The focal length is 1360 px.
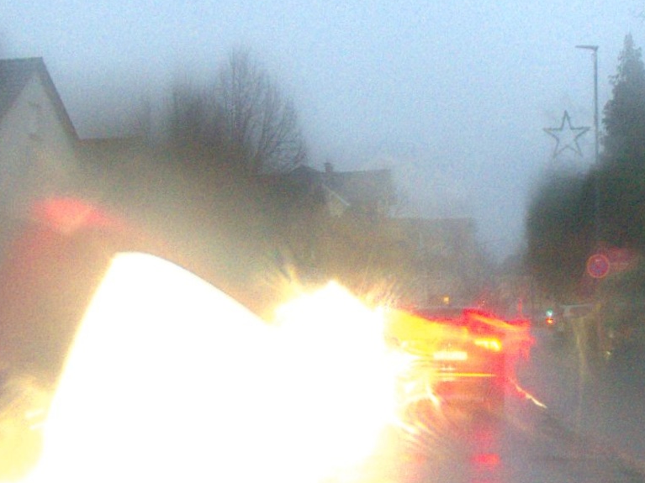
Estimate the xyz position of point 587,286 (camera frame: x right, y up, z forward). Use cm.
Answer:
(716, -116, 3632)

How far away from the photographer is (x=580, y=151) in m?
36.4

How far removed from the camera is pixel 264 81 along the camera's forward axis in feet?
197

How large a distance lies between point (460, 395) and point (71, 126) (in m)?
37.6

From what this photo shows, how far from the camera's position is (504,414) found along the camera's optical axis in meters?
20.8

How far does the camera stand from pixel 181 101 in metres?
48.8

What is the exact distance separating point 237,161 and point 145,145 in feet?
10.9

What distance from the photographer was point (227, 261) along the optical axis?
161 feet

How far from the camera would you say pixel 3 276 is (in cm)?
5081

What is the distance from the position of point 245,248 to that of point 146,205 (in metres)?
3.79

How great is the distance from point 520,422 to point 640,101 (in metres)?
59.2

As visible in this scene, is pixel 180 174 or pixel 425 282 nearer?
pixel 425 282

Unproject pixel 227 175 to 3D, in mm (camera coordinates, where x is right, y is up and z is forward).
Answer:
(-3263, 2190, 48174)

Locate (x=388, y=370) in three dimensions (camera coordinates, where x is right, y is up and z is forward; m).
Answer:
(1.02, -1.90, 20.95)

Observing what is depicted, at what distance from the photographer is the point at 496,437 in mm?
20742

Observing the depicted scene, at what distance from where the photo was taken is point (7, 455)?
28.7 feet

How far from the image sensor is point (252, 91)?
59969 mm

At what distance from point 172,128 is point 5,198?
7.10 m

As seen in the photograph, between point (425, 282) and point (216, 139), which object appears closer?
point (425, 282)

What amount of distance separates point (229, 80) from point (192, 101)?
38.9 feet
